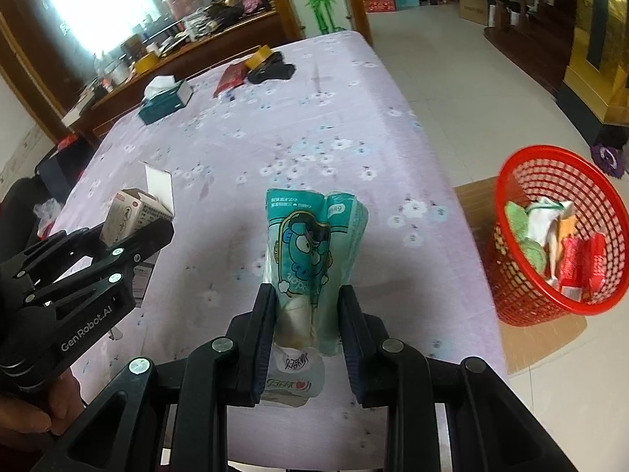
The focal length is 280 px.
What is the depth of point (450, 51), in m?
1.853
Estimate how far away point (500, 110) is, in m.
1.320
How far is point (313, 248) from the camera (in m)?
0.115
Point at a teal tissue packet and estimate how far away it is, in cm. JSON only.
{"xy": [314, 230], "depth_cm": 11.8}
